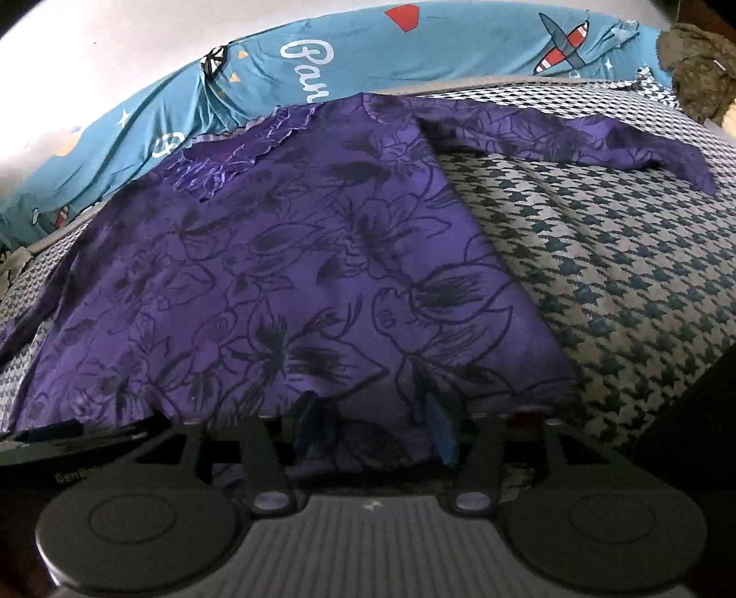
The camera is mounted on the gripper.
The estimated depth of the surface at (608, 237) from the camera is 19.9 centimeters.
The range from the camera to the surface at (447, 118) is 33.4 centimeters.
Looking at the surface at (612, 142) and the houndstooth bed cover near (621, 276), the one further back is the surface at (612, 142).
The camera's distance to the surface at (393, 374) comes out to 17.0 centimeters.
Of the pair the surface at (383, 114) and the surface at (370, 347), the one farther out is the surface at (383, 114).
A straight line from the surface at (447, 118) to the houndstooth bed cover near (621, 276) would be 26.4 centimeters long.
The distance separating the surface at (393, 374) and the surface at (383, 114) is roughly 34.7 centimeters.
